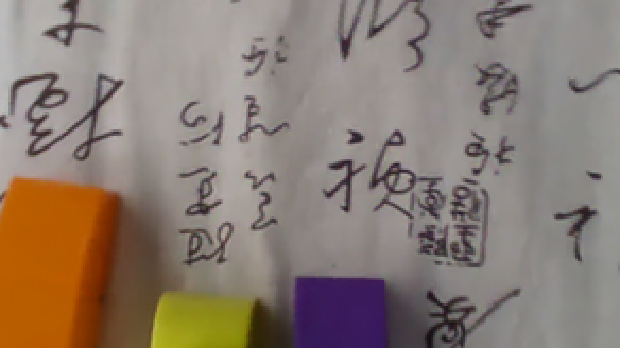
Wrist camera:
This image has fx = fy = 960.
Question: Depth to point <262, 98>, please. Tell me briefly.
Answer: The distance from the camera to point <262, 98> is 34.7 centimeters.

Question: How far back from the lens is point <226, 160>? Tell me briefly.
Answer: From where the picture was taken, point <226, 160> is about 34.5 centimeters away.

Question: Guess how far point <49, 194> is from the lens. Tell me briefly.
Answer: Along the camera's viewing axis, point <49, 194> is 32.3 centimeters out.

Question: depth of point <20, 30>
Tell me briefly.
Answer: Point <20, 30> has a depth from the camera of 35.0 centimeters.

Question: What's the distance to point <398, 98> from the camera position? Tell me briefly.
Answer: The distance between the lens and point <398, 98> is 34.7 centimeters.

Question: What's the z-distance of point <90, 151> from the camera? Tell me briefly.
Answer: From where the picture was taken, point <90, 151> is about 34.7 centimeters away.

